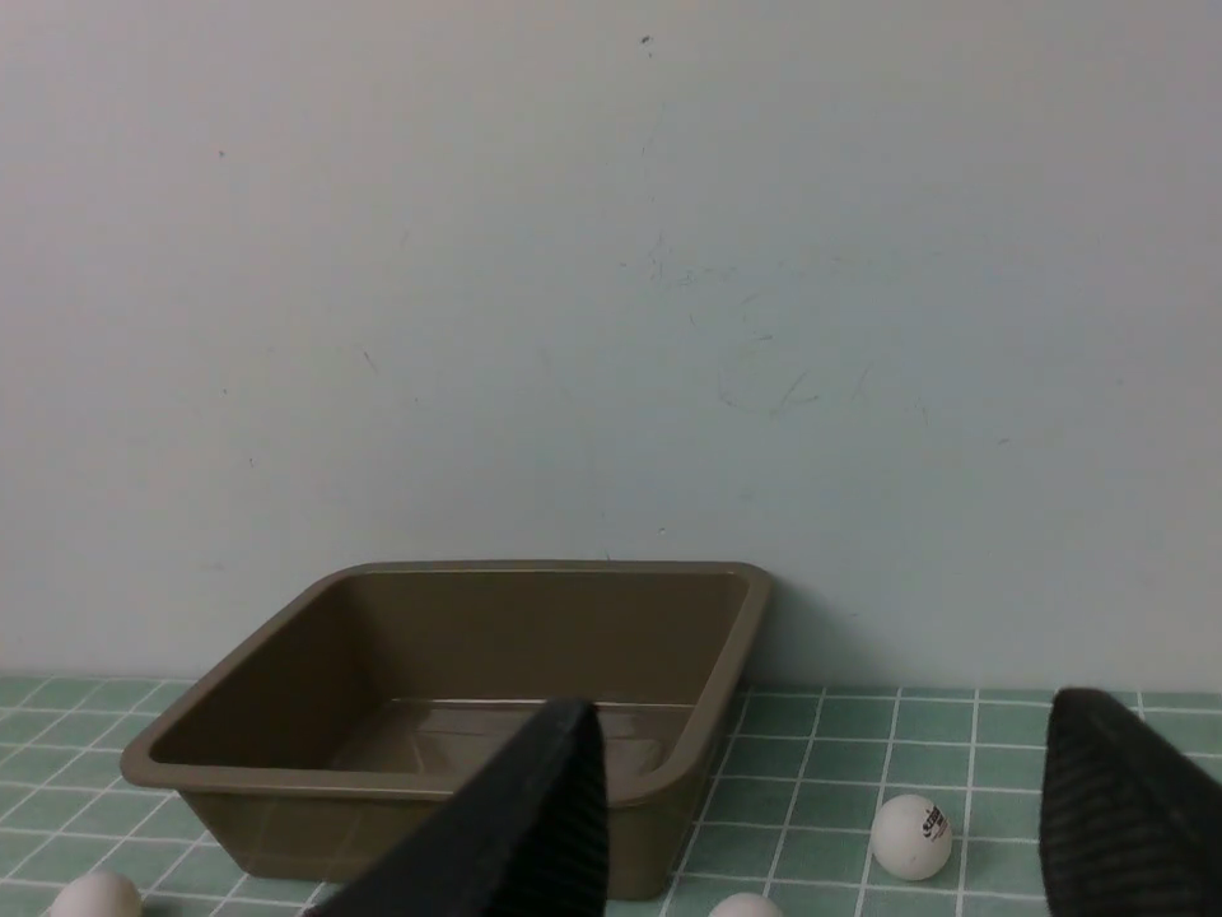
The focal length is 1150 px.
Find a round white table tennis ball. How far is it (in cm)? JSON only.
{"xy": [908, 825], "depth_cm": 55.7}
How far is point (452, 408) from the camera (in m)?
0.71
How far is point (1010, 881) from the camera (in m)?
0.56
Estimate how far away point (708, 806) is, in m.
0.64
